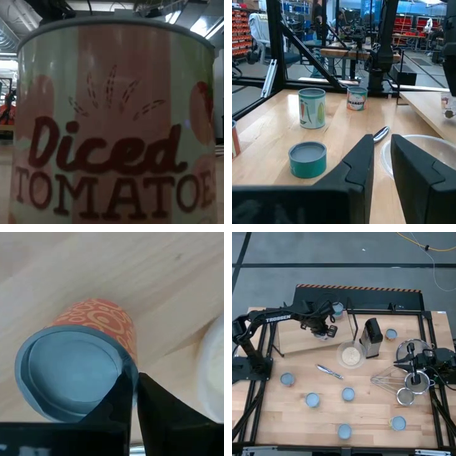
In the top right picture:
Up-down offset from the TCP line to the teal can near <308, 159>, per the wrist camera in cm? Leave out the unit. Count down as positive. 14.2
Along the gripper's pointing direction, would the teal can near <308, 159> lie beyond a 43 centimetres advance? nope
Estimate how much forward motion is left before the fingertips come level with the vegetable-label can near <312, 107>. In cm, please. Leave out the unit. 34.8
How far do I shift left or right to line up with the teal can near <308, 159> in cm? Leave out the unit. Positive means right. -10.8
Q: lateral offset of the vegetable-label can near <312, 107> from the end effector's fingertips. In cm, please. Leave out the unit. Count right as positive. -13.5
